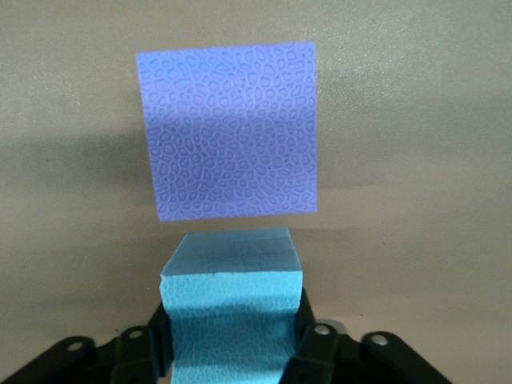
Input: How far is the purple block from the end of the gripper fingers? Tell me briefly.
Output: The purple block lies roughly 3.9 inches from the fingertips.
